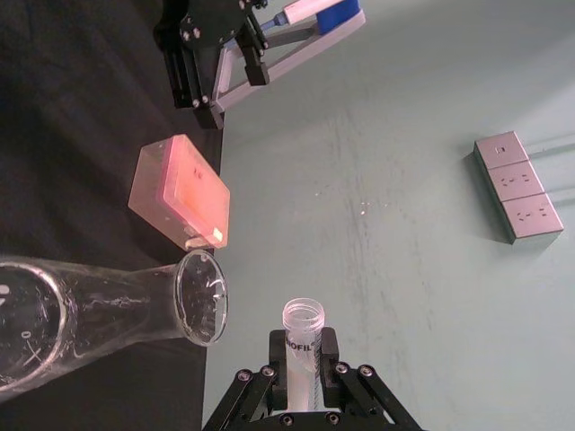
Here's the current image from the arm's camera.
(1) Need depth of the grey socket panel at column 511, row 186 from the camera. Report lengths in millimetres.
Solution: 744
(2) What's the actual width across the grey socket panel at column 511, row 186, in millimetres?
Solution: 95
